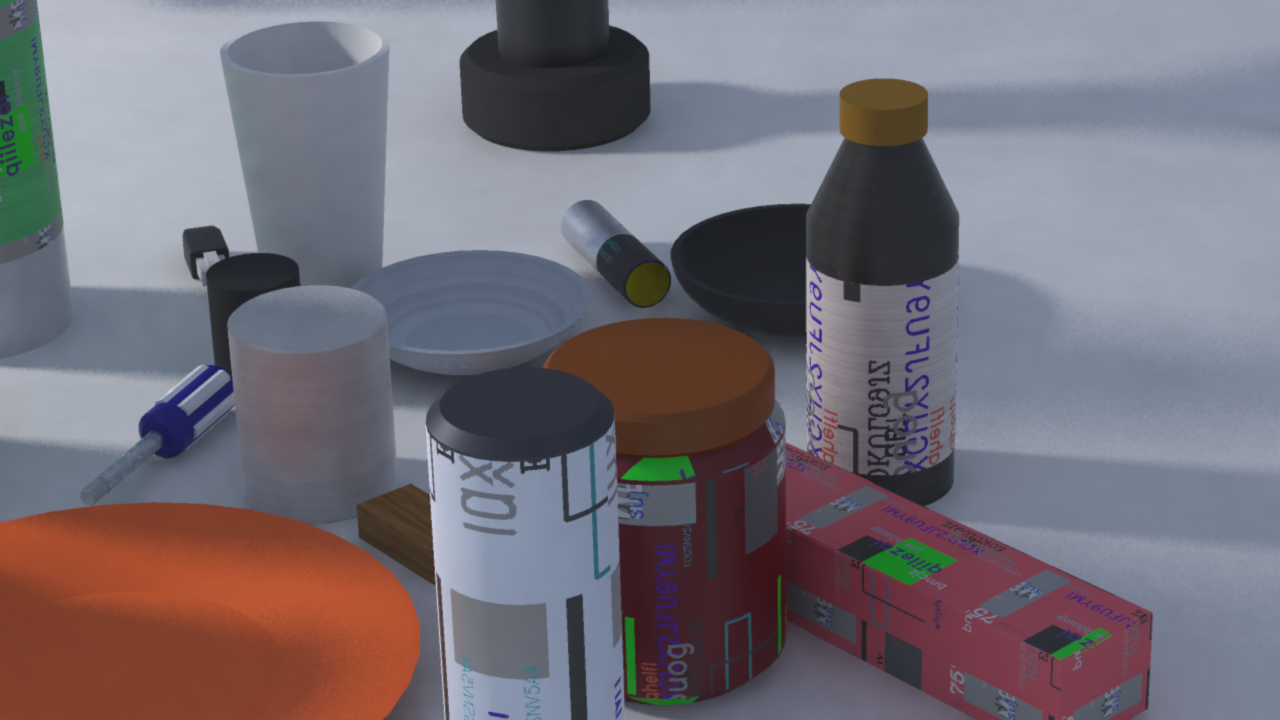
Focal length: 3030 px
Operator: depth of the cylinder at x=313, y=402
Robot: 104.6 centimetres
Operator: Which is the closer of the two, the cup at x=313, y=142 or the jar at x=692, y=502?
Robot: the jar
Operator: What's farther from the viewpoint: the spot at pixel x=129, y=553 or the plug at x=203, y=250?
Robot: the plug at x=203, y=250
Operator: What depth would a depth sensor at the camera report for the spot at pixel x=690, y=461?
Robot: 91.5 centimetres
Operator: depth of the spot at pixel x=883, y=173
Robot: 101.9 centimetres
Operator: Quick check: how far is the cup at x=313, y=142 from the plug at x=203, y=250?
Robot: 10.0 centimetres
